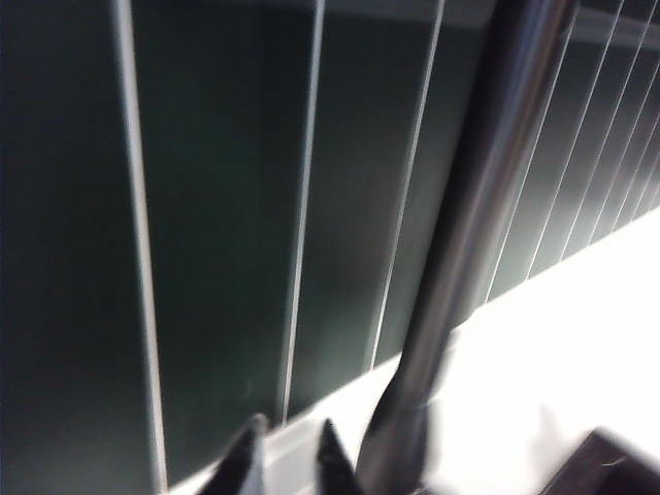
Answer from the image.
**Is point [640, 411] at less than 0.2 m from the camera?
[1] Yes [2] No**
[2]

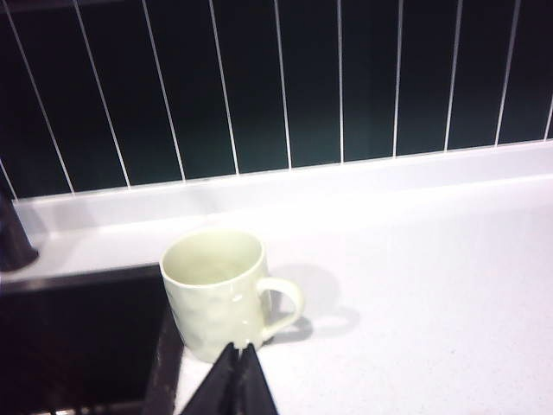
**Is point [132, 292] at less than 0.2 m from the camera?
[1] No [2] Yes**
[1]

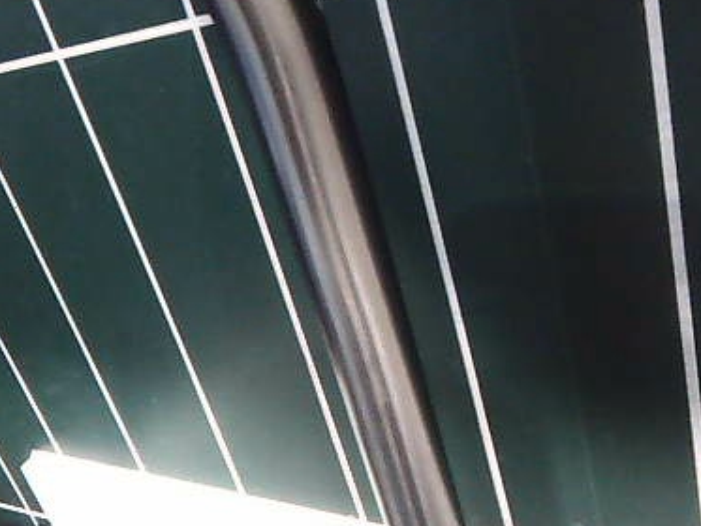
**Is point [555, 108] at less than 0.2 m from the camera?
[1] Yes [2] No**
[2]

